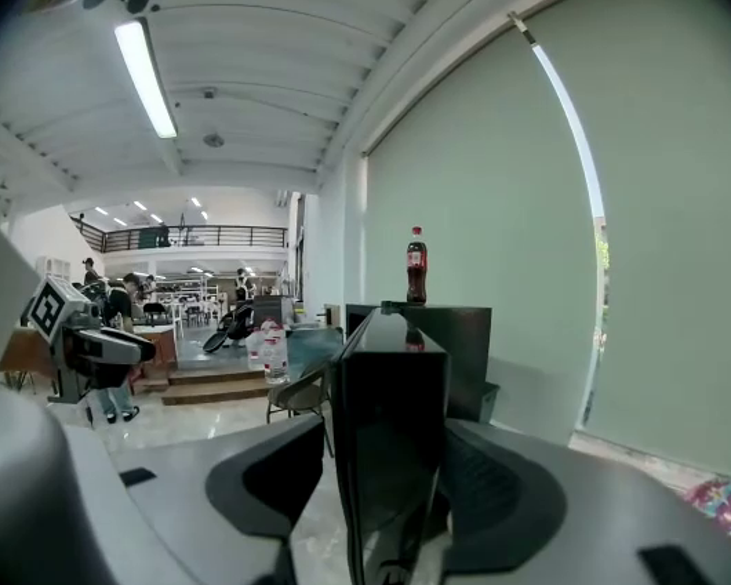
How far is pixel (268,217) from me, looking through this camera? Maybe 7.060 metres.
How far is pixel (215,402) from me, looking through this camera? Maybe 1.815 metres.
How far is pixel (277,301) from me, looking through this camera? Maybe 3.177 metres.
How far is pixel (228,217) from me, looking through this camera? Maybe 6.432 metres.
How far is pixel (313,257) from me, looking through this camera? Maybe 3.208 metres.
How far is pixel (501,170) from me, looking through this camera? Maybe 0.775 metres.
